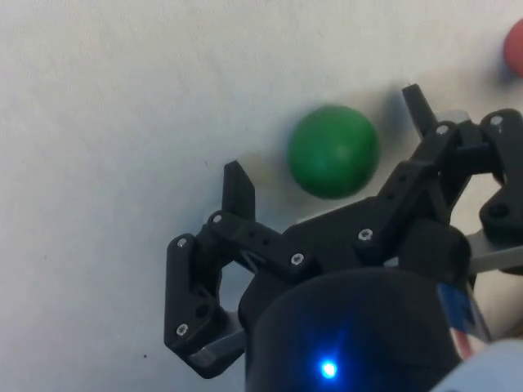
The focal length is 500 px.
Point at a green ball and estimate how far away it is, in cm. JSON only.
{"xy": [334, 150], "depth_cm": 21.3}
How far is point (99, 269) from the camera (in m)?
0.298
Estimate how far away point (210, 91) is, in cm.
24.0
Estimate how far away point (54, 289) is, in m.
0.306
